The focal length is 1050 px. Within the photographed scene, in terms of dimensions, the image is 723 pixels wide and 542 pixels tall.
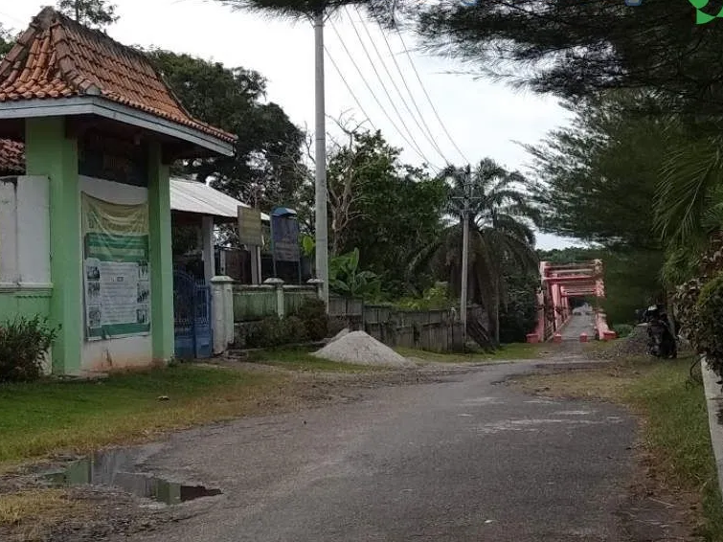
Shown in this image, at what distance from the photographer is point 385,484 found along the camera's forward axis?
6466 mm

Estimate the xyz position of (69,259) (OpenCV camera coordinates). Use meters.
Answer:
(-3.57, -0.15, 12.67)

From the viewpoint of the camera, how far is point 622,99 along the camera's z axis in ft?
26.5

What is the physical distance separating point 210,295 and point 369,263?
18.6 metres

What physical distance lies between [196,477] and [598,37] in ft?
12.6

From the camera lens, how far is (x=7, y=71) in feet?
42.8

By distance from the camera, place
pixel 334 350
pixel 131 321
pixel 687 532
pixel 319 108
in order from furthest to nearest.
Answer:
1. pixel 319 108
2. pixel 334 350
3. pixel 131 321
4. pixel 687 532

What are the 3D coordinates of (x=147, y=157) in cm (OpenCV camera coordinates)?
(-304, -161, 1479)

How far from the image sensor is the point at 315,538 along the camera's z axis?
5124 millimetres

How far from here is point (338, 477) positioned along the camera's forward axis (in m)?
6.75

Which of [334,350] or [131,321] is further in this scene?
[334,350]

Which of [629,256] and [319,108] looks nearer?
[319,108]

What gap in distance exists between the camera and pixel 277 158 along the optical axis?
37951 millimetres

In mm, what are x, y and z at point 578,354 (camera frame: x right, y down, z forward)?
(6081, 2347, 29729)

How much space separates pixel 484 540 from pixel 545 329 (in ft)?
199

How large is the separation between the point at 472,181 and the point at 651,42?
114 feet

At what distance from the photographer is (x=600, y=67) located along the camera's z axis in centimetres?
679

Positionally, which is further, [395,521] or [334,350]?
[334,350]

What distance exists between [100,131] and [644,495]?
9.40 meters

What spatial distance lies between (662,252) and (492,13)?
901 inches

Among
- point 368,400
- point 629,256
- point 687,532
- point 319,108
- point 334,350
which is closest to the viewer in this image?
point 687,532

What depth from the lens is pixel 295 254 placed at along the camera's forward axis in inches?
953

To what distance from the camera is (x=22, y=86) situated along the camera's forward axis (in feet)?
40.9
